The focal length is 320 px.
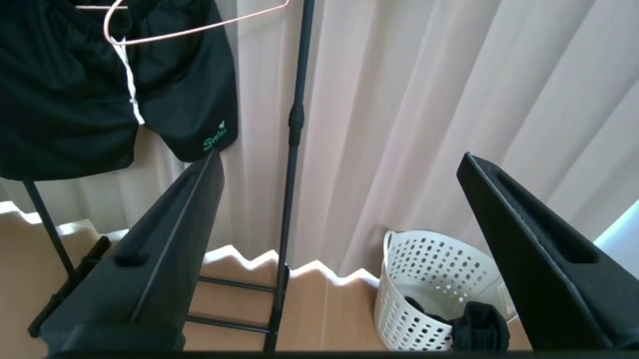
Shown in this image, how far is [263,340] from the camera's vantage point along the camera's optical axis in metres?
1.104

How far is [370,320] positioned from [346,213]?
17.47 inches

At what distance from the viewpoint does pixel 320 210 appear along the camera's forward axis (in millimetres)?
1169

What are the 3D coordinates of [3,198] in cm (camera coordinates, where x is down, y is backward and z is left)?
(7.8, -131.7, 131.3)

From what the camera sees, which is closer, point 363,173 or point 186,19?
point 186,19

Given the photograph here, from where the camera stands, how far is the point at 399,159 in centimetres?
95.7

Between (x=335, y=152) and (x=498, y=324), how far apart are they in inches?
26.79

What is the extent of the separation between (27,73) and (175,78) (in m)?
0.257

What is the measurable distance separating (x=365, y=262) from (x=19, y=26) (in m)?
1.210

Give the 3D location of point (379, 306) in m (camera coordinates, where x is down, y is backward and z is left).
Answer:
(0.450, -1.136, -0.219)

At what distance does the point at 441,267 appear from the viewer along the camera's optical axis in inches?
49.16

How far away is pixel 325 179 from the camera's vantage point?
1.067 meters

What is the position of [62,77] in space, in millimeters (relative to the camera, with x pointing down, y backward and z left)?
(-184, -563, 456)

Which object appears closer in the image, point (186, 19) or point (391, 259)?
point (186, 19)

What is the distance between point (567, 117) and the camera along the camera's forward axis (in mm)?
785

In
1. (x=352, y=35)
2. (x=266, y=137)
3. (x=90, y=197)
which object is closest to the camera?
(x=352, y=35)

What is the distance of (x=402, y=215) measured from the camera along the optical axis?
1114 millimetres

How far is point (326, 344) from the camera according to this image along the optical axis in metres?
1.127

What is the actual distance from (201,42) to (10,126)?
1.295 ft

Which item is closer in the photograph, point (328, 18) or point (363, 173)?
point (328, 18)

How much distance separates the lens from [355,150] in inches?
38.07

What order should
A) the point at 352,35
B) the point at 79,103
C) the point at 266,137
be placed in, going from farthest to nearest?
the point at 266,137
the point at 352,35
the point at 79,103

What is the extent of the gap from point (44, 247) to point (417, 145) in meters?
1.476
